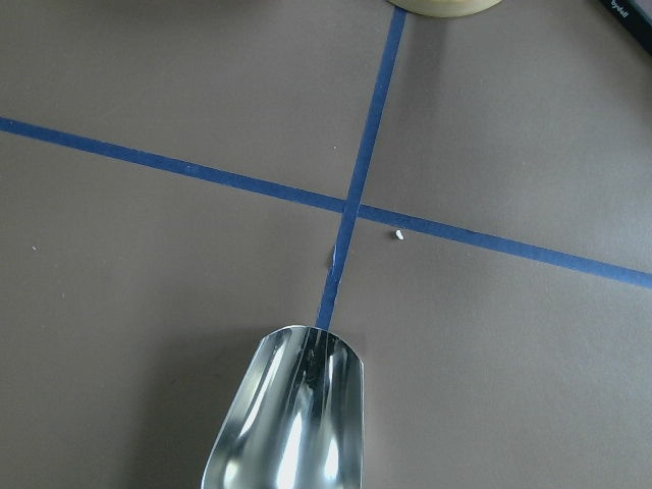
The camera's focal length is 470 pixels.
Distance of pixel 307,205 from the lens in inches?
Answer:
around 13.4 inches
How far back from the lens is pixel 195,465 in inches?
Answer:
around 12.7 inches
Tell me how far into the scene pixel 137,374 sits, measured from the camera. [inches]
Answer:
around 13.0 inches
depth of pixel 127,220
[inches]
Answer:
around 13.4 inches
From this vantage point, how far off is pixel 136,196 in inches?
Answer:
around 13.4 inches
Pixel 329,271 — depth in inches?
Answer:
around 13.3 inches
What's the depth to pixel 483,49 in inches?
Answer:
around 13.9 inches
